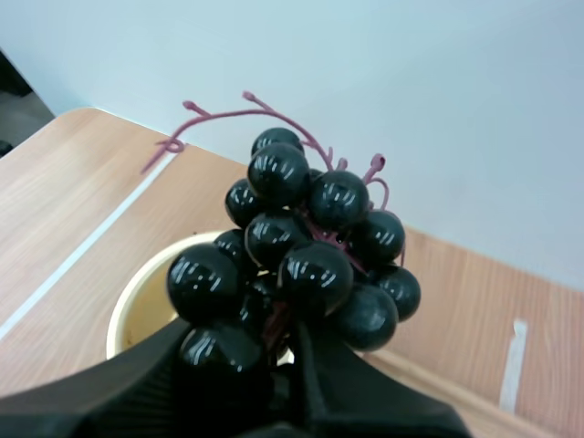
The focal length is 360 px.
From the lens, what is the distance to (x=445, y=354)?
0.318 metres

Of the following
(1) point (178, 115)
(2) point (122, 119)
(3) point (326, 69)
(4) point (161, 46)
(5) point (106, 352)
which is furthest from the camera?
(2) point (122, 119)

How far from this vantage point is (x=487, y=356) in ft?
1.035

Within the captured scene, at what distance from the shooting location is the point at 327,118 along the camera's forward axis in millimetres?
334

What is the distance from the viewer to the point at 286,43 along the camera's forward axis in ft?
0.951

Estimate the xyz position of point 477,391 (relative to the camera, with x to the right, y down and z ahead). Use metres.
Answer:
(0.157, 0.145, 0.300)

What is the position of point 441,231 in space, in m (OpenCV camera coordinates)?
(0.158, 0.009, 0.379)

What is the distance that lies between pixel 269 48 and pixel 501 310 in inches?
12.80

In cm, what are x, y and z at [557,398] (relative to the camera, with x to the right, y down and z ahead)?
(22.1, 14.7, 29.4)

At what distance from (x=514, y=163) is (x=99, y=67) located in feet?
1.602

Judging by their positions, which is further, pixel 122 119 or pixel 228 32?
pixel 122 119

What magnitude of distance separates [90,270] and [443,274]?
37.8 cm

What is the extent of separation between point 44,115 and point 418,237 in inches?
65.98

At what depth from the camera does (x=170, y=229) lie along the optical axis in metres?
0.412

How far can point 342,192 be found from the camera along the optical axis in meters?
0.111

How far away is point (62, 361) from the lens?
331 mm

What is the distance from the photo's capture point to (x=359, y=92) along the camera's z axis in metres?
0.293

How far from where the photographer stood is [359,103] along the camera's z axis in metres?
0.302

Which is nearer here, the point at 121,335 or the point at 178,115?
the point at 121,335

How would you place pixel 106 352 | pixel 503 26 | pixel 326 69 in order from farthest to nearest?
1. pixel 106 352
2. pixel 326 69
3. pixel 503 26

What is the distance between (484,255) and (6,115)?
1.892m

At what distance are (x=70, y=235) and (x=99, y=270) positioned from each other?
68 millimetres

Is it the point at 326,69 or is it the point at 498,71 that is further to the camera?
the point at 326,69
